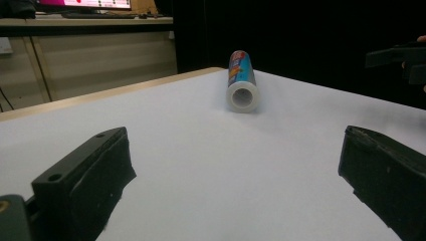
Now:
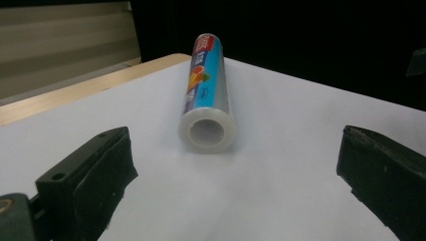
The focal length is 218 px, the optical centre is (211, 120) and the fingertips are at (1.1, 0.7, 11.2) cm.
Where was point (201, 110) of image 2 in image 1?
[239, 83]
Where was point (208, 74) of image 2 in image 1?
[243, 69]
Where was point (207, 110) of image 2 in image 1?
[243, 83]
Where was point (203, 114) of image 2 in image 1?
[241, 85]
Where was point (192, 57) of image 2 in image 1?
[230, 64]
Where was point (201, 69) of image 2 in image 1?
[238, 67]
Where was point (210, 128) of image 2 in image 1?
[244, 94]
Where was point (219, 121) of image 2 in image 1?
[250, 90]
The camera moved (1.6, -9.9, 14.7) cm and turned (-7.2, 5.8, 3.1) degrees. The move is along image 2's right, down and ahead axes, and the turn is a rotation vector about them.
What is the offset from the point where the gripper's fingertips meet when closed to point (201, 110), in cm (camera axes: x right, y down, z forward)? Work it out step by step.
In image 1: (239, 83)
Lens distortion: small
With the camera's turn undone = (239, 83) rotated by (7.2, -5.8, -3.1) degrees = (214, 54)
Shift in y = 54 - 110 = -56 px
Pixels from centre = 54 - 120 = -66 px
Depth = (focal length * move down - pixels from centre * move ahead) / shift = (218 * (-9.9) - (-66) * 14.7) / (-56) = (-2158.2 - (-970.2)) / (-56) = -1188 / (-56) = 21.2 cm
Right of the camera = (x - centre x) * depth / focal length = (201 - 211) * 21.2 / 218 = -1.0 cm
Down from the camera = (y - centre y) * depth / focal length = (110 - 120) * 21.2 / 218 = -1.0 cm
From the fingertips = (right, down, depth) - fingertips = (-1.0, -1.0, 21.2) - (1.1, 0.7, 11.2) = (-2.1, -1.7, 10.0) cm
Is that point where the fingertips would close? no
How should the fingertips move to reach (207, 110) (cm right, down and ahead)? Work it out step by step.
In image 1: (243, 83)
Lens distortion: small
With the camera's turn undone = (243, 83) rotated by (7.2, -5.8, -3.1) degrees = (218, 53)
Shift in y = 53 - 110 = -57 px
Pixels from centre = 53 - 120 = -67 px
Depth = (focal length * move down - pixels from centre * move ahead) / shift = (218 * (-9.9) - (-67) * 14.7) / (-57) = (-2158.2 - (-984.9)) / (-57) = -1173.3 / (-57) = 20.6 cm
Right of the camera = (x - centre x) * depth / focal length = (207 - 211) * 20.6 / 218 = -0.4 cm
Down from the camera = (y - centre y) * depth / focal length = (110 - 120) * 20.6 / 218 = -0.9 cm
From the fingertips = (right, down, depth) - fingertips = (-0.4, -0.9, 20.6) - (1.1, 0.7, 11.2) = (-1.5, -1.6, 9.4) cm
Is that point where the fingertips would close? no
